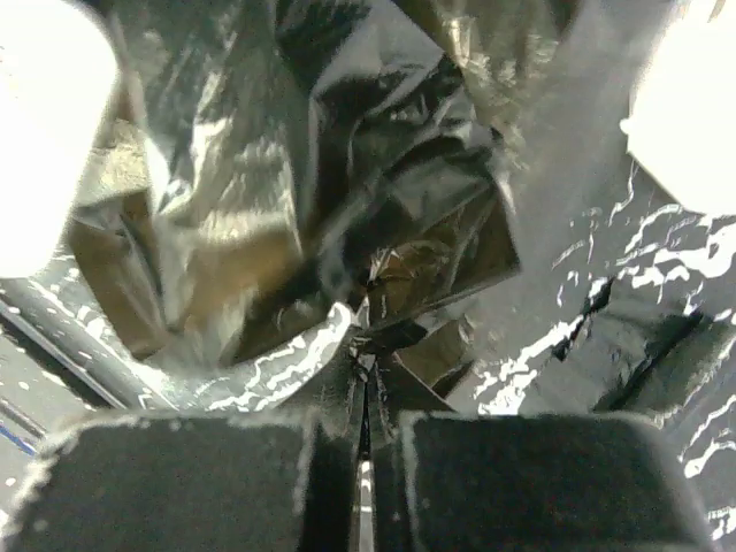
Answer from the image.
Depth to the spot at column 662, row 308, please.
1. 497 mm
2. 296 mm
2
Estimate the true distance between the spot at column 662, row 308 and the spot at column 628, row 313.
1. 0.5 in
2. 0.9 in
2
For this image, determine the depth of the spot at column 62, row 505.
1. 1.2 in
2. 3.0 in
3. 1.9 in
1
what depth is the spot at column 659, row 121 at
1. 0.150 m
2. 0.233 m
2
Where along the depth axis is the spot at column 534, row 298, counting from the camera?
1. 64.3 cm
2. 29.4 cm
2
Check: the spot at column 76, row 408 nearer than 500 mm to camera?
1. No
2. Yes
2
